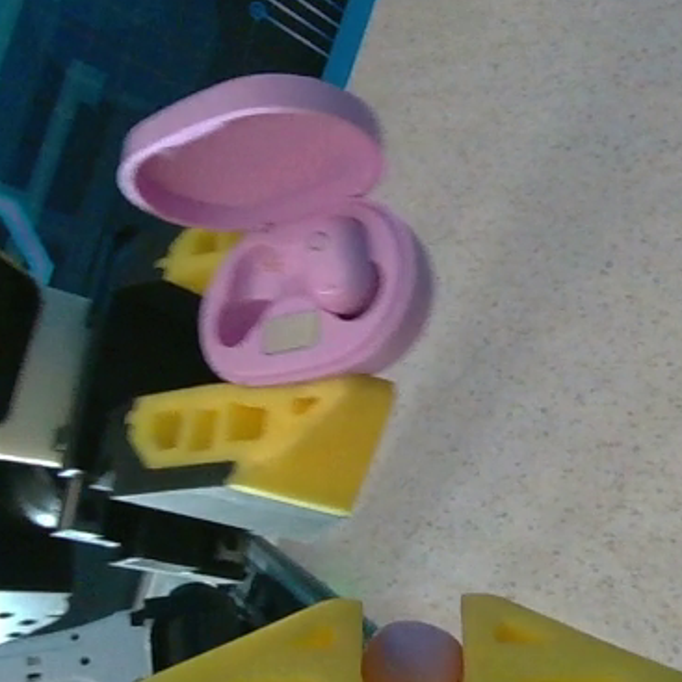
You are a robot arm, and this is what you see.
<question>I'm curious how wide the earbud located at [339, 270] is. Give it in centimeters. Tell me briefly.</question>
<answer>About 1.3cm.</answer>
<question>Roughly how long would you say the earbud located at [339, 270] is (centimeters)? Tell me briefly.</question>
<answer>About 2.1cm, I think.</answer>
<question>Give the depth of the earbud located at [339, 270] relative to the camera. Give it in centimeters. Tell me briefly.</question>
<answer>Around 14.9cm.</answer>
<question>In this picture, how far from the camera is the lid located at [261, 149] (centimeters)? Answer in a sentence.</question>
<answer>The depth is 15.4cm.</answer>
